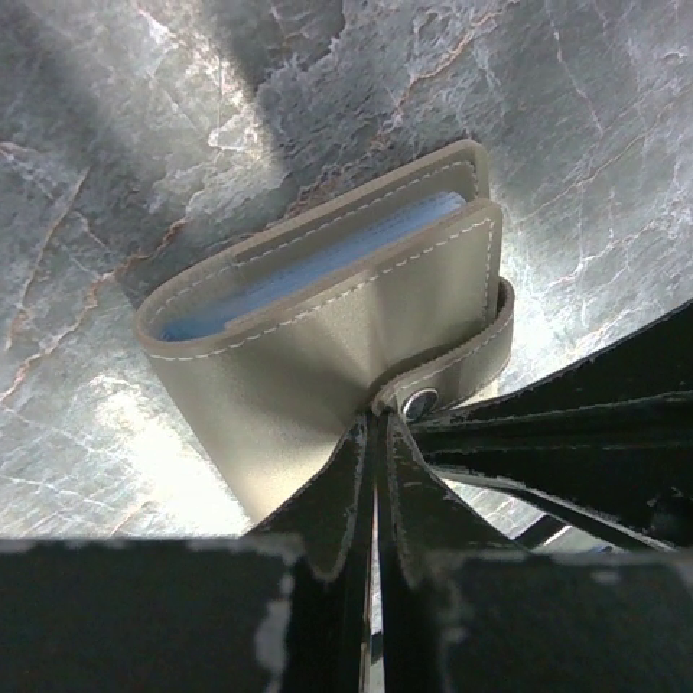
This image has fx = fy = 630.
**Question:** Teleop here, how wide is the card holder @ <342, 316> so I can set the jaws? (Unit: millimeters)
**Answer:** Roughly 74 millimeters

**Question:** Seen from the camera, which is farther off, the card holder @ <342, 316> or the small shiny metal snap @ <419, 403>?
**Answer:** The small shiny metal snap

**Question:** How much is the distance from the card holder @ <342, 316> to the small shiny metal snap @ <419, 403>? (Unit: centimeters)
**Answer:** Roughly 3.7 centimeters

